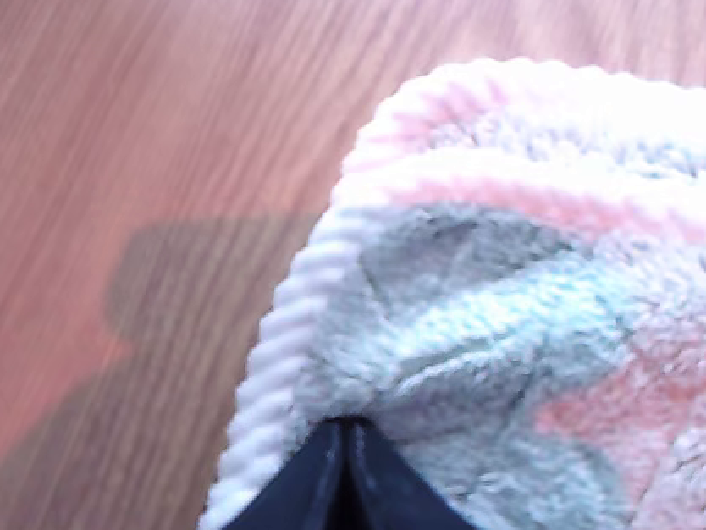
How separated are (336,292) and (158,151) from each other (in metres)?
0.058

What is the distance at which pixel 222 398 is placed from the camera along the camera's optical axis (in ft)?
0.479

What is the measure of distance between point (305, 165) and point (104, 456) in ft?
0.231

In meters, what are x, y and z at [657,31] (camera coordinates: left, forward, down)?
(-0.057, 0.147, -0.043)

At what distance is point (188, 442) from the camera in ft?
0.476

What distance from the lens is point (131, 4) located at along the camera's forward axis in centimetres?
18.1

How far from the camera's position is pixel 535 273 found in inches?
5.17

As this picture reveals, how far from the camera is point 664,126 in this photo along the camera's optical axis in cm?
13.6

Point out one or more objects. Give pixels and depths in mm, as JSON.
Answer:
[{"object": "towel", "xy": [578, 319], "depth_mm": 127}]

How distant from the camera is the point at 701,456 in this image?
120mm

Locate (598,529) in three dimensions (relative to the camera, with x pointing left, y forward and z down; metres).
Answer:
(-0.038, 0.119, 0.041)

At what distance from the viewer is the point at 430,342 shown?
0.130 m

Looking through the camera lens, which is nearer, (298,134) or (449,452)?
(449,452)

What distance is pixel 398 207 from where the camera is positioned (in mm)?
137

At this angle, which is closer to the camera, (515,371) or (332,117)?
(515,371)

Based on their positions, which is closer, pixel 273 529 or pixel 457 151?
pixel 273 529

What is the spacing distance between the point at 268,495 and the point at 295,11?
0.109 metres
